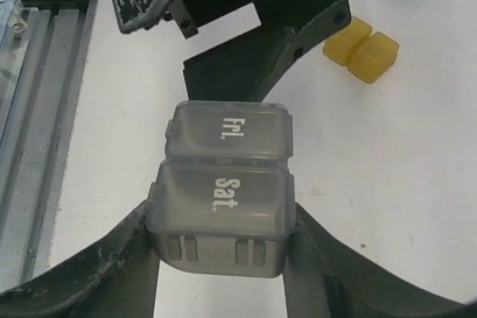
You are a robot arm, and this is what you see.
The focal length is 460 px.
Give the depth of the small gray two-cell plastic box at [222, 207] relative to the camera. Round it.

12cm.

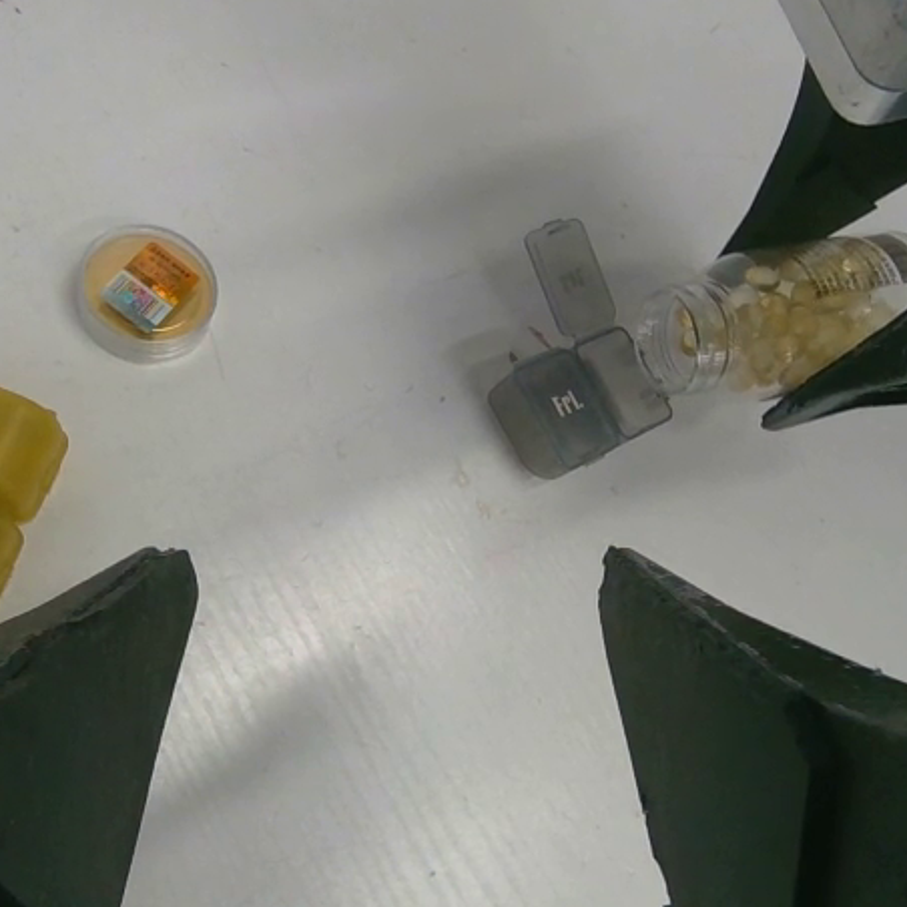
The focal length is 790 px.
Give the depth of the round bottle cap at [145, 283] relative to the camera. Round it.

23cm.

